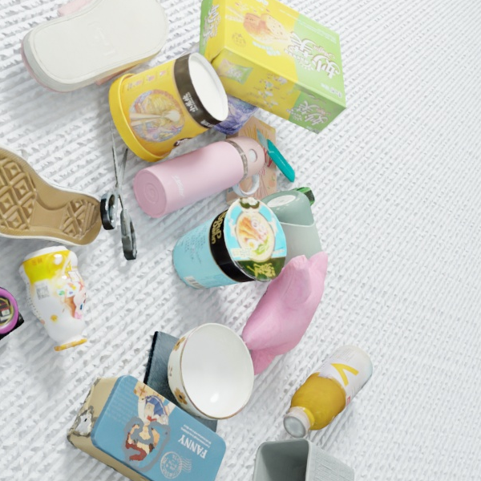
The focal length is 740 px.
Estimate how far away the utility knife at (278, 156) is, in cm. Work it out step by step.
Edges: (257, 130), (295, 180)
Actual span across the line of sight: about 9.5 cm
Span in the image = sqrt((295 - 257)^2 + (180 - 130)^2) = 63 px
Depth = focal length * actual span / span in the image = 740 * 9.5 / 63 = 111.6 cm
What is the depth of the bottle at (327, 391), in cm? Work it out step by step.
Edges: (365, 352), (287, 433)
Actual span across the line of sight: about 16.2 cm
Span in the image = sqrt((365 - 287)^2 + (433 - 352)^2) = 112 px
Depth = focal length * actual span / span in the image = 740 * 16.2 / 112 = 107.0 cm
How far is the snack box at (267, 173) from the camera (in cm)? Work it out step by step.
Edges: (254, 116), (230, 203)
Actual span across the line of sight: about 13.7 cm
Span in the image = sqrt((254 - 230)^2 + (203 - 116)^2) = 90 px
Depth = focal length * actual span / span in the image = 740 * 13.7 / 90 = 112.6 cm
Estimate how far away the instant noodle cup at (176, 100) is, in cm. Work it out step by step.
Edges: (118, 132), (215, 71)
Actual span across the line of sight: about 14.7 cm
Span in the image = sqrt((215 - 118)^2 + (132 - 71)^2) = 115 px
Depth = focal length * actual span / span in the image = 740 * 14.7 / 115 = 94.6 cm
